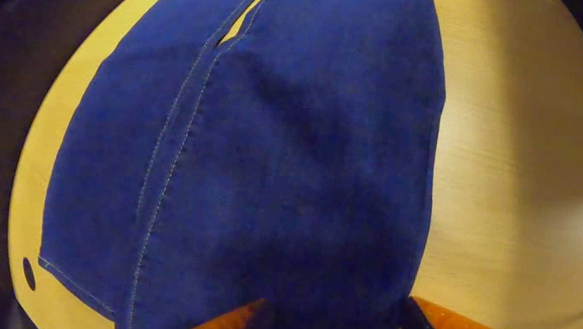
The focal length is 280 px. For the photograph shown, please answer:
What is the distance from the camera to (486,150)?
15.6 cm

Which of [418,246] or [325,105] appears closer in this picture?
[418,246]

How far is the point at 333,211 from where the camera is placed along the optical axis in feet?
0.549

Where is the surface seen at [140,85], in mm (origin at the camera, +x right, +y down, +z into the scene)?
(-157, -93, 237)

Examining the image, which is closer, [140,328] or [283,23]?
[140,328]

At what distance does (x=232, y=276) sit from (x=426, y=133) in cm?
17.4

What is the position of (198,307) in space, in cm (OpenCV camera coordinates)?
(-7.1, 11.0, 16.0)

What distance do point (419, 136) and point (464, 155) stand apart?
0.118 ft

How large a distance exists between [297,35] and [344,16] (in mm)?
51

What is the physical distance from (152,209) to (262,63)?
15.8 centimetres

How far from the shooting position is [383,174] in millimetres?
166

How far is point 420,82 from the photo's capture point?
18.4 centimetres

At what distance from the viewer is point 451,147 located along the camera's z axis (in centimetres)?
16.4

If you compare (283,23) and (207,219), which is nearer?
(207,219)

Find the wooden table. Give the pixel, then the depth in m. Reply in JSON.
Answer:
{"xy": [529, 132], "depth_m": 0.150}

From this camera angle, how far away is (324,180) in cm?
17.4

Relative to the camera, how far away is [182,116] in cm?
21.7

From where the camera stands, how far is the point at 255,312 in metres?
0.132
